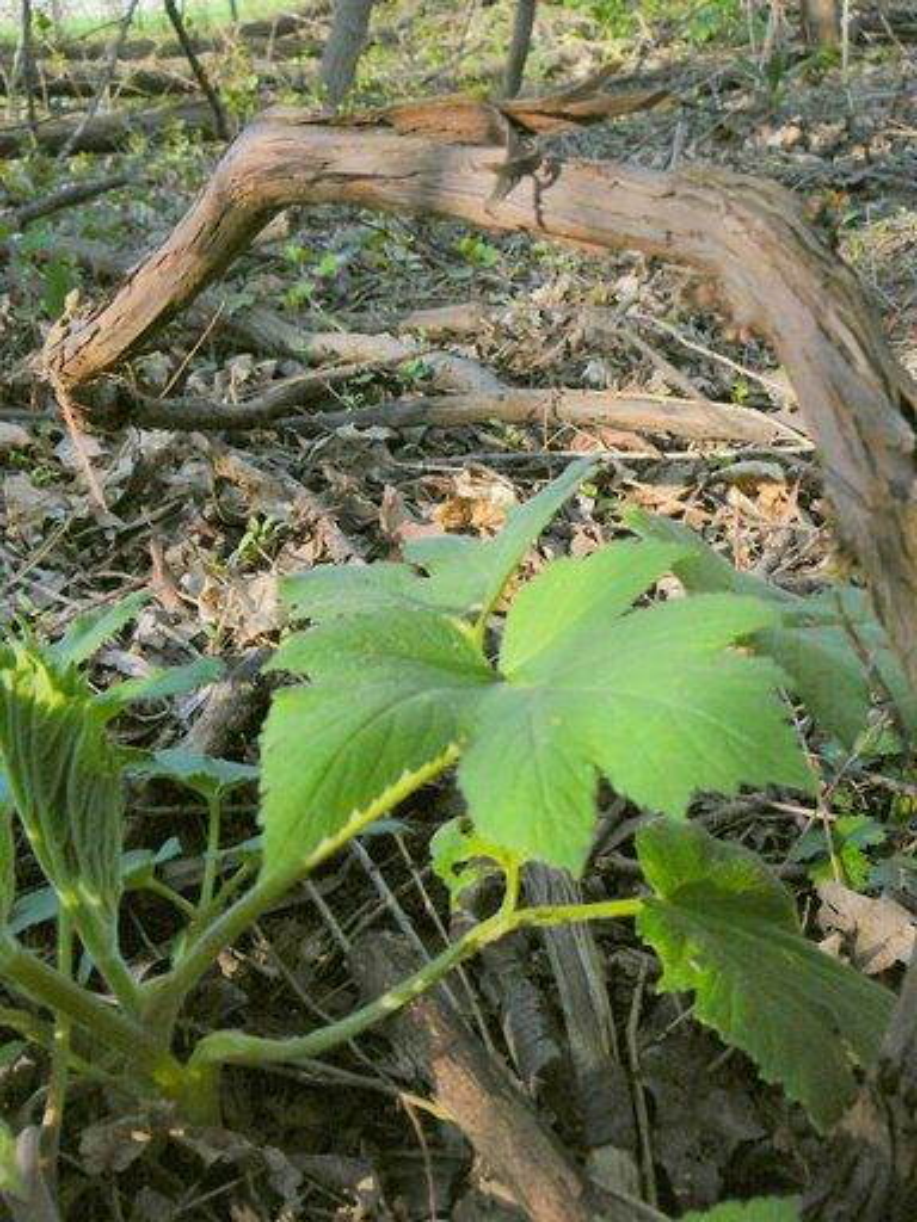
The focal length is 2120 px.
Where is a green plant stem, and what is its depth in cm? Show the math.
Pixel: (399, 991)
Edges: (189, 1063), (638, 900)
Size in pixels = sqrt((638 - 189)^2 + (1063 - 900)^2) = 478 px
True size ≈ 20.1 cm
Depth = focal length * true size / size in pixels = 2120 * 20.1 / 478 = 89.1 cm
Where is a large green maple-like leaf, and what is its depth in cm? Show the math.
Pixel: (531, 710)
Edges: (268, 743), (779, 676)
Size in pixels = sqrt((779 - 268)^2 + (743 - 676)^2) = 515 px
True size ≈ 18.7 cm
Depth = focal length * true size / size in pixels = 2120 * 18.7 / 515 = 77.0 cm
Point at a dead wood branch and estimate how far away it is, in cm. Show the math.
Pixel: (583, 416)
Edges: (325, 421), (794, 435)
Size in pixels = sqrt((794 - 325)^2 + (435 - 421)^2) = 469 px
True size ≈ 38.6 cm
Depth = focal length * true size / size in pixels = 2120 * 38.6 / 469 = 174.5 cm
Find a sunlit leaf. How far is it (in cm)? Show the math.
Pixel: (758, 967)
Edges: (643, 829), (856, 1091)
Size in pixels = sqrt((856 - 643)^2 + (1091 - 829)^2) = 338 px
True size ≈ 13.4 cm
Depth = focal length * true size / size in pixels = 2120 * 13.4 / 338 = 84.0 cm
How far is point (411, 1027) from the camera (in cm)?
94.9
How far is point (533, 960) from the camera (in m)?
1.044
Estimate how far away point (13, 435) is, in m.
1.716
